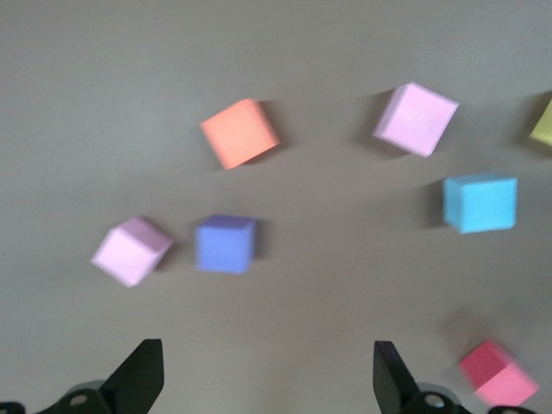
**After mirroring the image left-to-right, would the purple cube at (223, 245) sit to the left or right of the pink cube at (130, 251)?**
left

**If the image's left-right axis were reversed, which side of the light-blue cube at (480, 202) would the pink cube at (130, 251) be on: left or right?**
right

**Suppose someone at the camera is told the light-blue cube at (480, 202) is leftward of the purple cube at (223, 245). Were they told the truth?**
no

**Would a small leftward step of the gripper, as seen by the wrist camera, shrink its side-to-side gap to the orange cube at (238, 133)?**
yes

